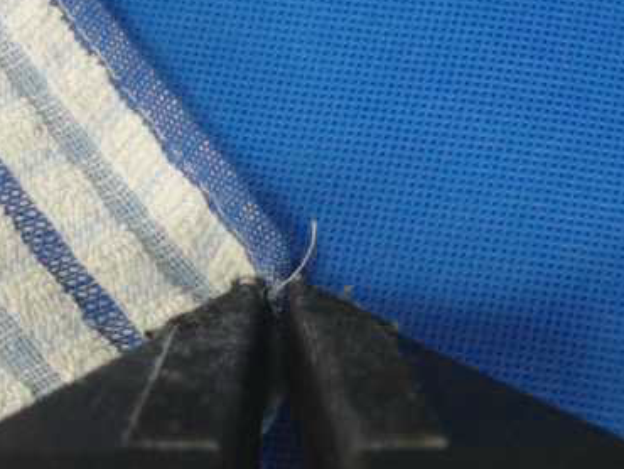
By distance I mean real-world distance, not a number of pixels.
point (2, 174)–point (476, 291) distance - 7 cm
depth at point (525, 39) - 15 cm
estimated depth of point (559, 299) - 15 cm
